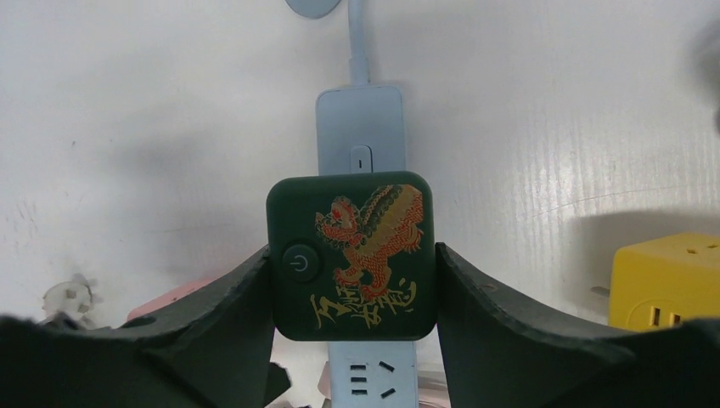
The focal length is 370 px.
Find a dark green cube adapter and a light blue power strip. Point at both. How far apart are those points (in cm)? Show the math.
Dark green cube adapter: pixel (351, 237), depth ≈ 12.0 cm
Light blue power strip: pixel (358, 110), depth ≈ 18.8 cm
Difference across the image ≈ 5.8 cm
Depth difference = 18.8 - 12.0 = 6.8 cm
Distance = sqrt(difference across the image^2 + depth difference^2) = sqrt(5.8^2 + 6.8^2) = 8.9 cm
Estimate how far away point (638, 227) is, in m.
0.18
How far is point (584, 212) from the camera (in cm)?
19.1
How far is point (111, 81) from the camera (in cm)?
26.8
